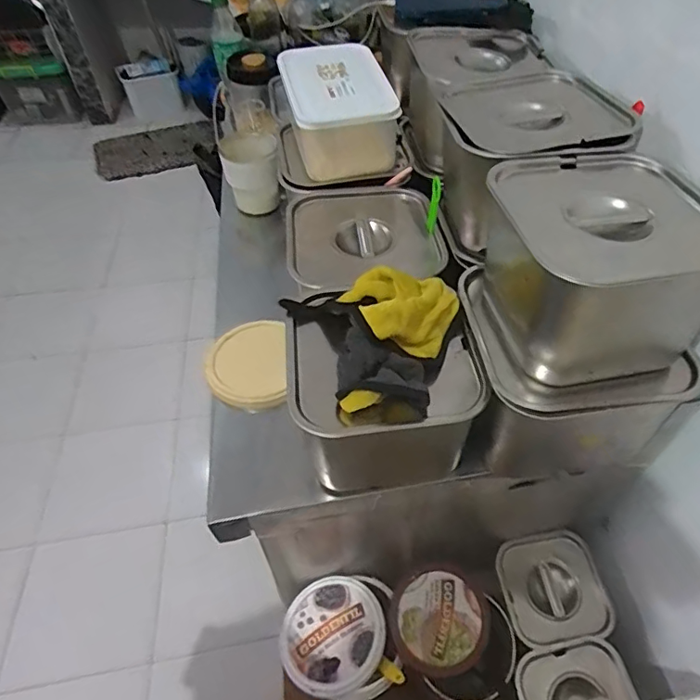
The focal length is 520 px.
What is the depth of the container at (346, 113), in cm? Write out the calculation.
Edges: (339, 44), (339, 182)
Physical span ≈ 18.6 cm
Apparent span = 182 - 44 = 138 px
Distance = focal length · physical span / apparent span = 520 · 18.6 / 138 = 70.1 cm
